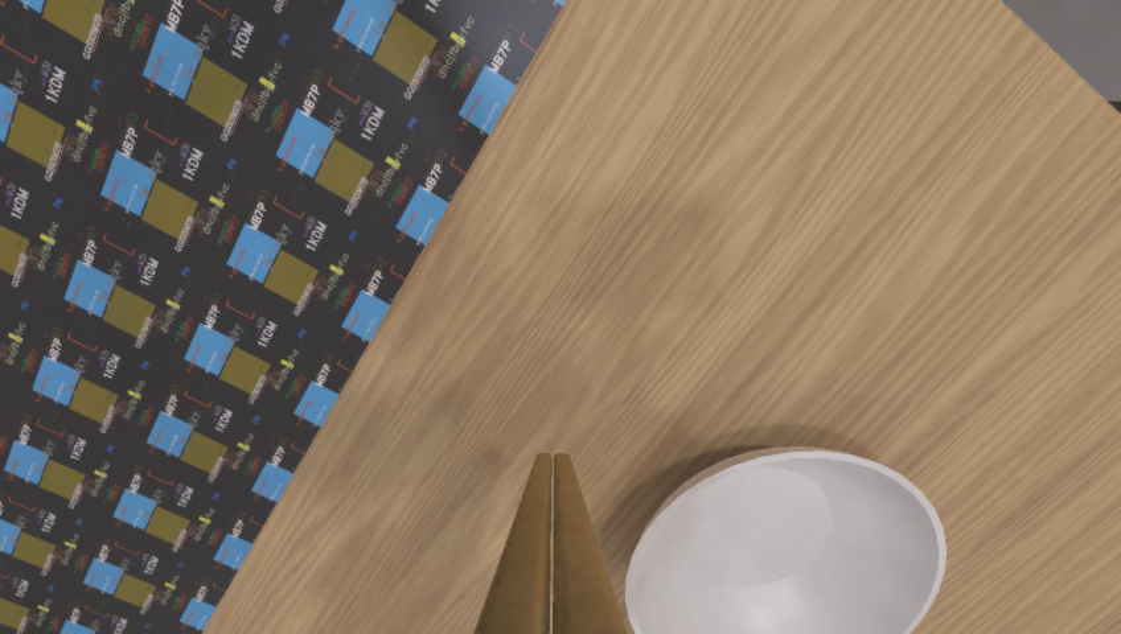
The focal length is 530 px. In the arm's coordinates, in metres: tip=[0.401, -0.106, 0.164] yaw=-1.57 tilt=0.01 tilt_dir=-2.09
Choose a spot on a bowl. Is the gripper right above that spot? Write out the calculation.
Bowl: at (788, 550)
Where the gripper would land: (552, 347)
Error right in the picture ≈ 0.116 m
Error up in the picture ≈ -0.106 m
Picture right, in the arm's axes = (cos(yaw), sin(yaw)) = (cos(-1.57), sin(-1.57)) = (0.001, -1.000)
Picture up, in the arm's axes = (-sin(yaw), cos(yaw)) = (1.000, 0.001)
Move = error right × picture right + error up × picture up = 0.116 × (0.001, -1.000) + (-0.106) × (1.000, 0.001) = (-0.106, -0.116) m
Target = tip + move = (0.401, -0.106) + (-0.106, -0.116) = (0.295, -0.222) m
Length of the move = √((-0.106)² + (-0.116)²) = 0.157 m
Lined up (within 0.02 m)? 0.157 ≥ 0.02, so no
